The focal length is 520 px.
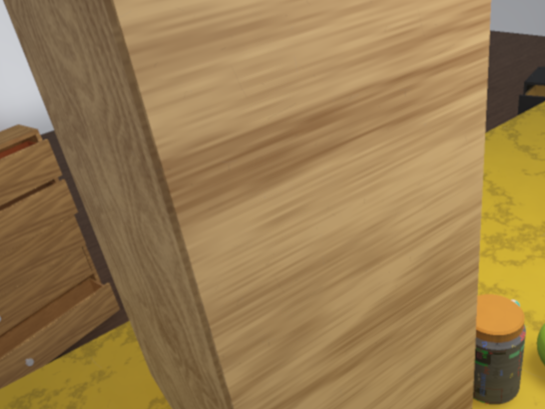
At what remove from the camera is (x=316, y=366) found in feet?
1.20

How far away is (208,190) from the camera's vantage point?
0.878 feet

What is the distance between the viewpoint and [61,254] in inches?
83.42

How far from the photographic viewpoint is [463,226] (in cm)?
40.7

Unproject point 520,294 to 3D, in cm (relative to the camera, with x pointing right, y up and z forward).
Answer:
(34.3, -12.4, 70.8)

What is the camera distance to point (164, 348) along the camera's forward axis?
1.567 ft

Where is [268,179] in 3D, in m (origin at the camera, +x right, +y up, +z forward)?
(-0.002, 0.013, 0.286)

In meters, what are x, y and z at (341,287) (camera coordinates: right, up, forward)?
(0.047, -0.056, 0.351)

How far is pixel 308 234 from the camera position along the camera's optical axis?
31.7cm

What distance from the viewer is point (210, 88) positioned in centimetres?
24.8

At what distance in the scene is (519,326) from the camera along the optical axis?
51.9 cm

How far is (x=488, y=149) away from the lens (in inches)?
42.71
